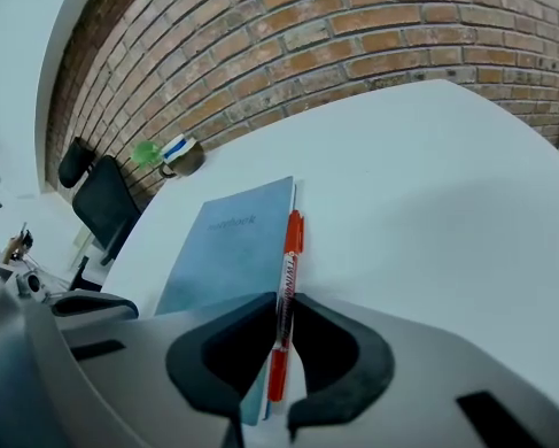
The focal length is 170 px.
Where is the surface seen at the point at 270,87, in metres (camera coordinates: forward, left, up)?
(0.403, 0.029, 0.378)

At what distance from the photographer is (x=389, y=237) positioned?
121 mm

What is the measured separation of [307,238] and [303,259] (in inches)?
0.79

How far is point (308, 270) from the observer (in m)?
0.137

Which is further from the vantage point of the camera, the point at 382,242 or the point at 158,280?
the point at 158,280

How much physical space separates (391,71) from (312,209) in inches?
18.90

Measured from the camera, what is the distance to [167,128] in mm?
532

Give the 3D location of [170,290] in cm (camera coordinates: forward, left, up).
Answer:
(17.9, 12.6, -7.8)

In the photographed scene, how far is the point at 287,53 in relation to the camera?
323 mm

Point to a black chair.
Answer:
[107, 201]

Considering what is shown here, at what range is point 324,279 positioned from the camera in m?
0.127

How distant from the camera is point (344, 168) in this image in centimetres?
18.5

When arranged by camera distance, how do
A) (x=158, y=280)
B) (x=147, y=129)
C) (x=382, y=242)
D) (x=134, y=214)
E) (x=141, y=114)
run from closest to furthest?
(x=382, y=242) → (x=158, y=280) → (x=141, y=114) → (x=147, y=129) → (x=134, y=214)

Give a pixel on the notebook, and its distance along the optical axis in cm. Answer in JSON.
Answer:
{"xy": [227, 244], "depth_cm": 18.0}

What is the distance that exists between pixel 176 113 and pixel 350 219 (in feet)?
2.160

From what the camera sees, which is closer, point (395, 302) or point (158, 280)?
point (395, 302)

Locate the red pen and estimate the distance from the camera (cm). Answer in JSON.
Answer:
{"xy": [290, 254], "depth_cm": 13.5}

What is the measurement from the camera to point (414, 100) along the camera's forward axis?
0.681 feet

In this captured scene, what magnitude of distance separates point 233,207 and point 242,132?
0.424 m

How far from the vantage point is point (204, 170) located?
37.8cm
